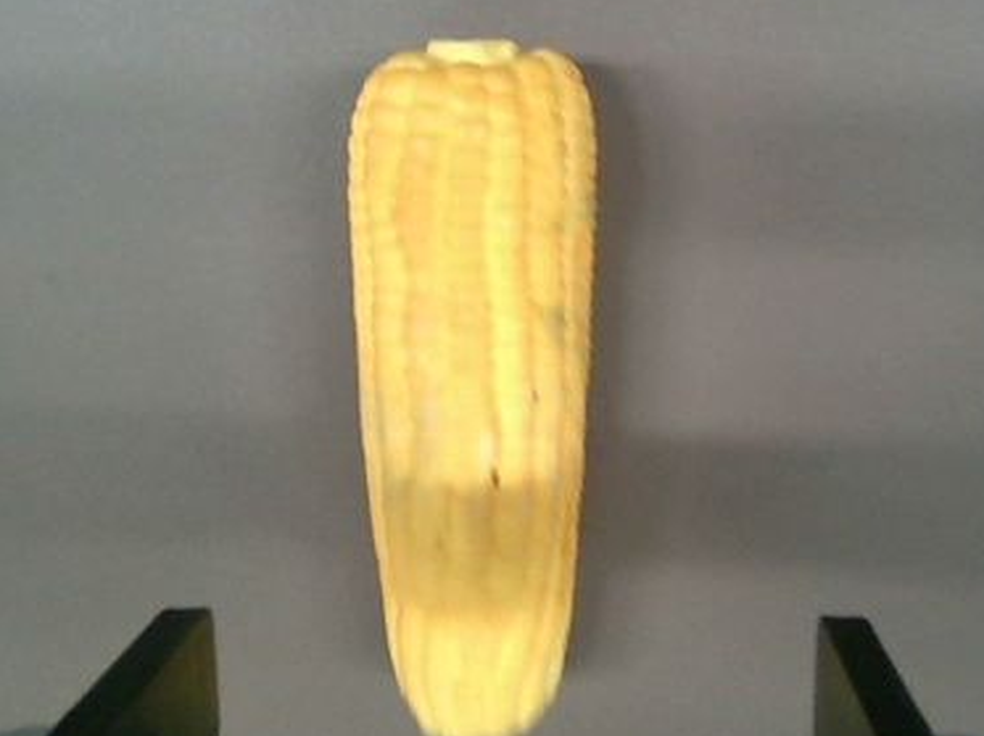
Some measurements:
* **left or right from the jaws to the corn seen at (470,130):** left
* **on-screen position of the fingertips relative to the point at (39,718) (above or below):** above
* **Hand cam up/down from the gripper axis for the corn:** up
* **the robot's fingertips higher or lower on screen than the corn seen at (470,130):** lower
